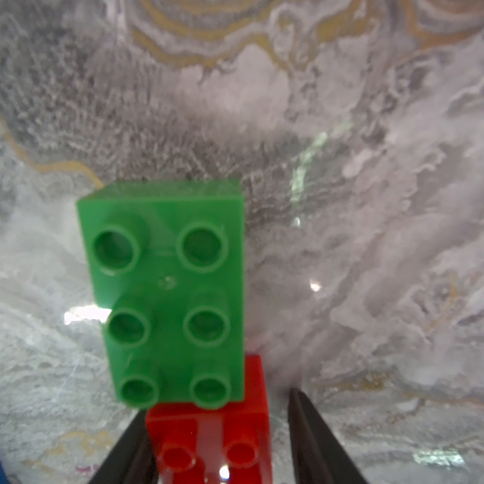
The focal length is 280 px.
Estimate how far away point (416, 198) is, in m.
0.072
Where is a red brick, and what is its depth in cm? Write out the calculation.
Position in the image: (213, 454)
Edges: (149, 436), (270, 429)
Apparent span = √((270 − 149)² + (436 − 429)²) = 121 px
True span ≈ 3.1 cm
Depth = focal length × true span / apparent span = 280 × 3.1 / 121 = 7.2 cm
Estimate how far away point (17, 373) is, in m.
0.092
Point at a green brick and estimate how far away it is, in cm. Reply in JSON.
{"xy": [164, 284], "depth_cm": 5.7}
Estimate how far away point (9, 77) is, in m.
0.063
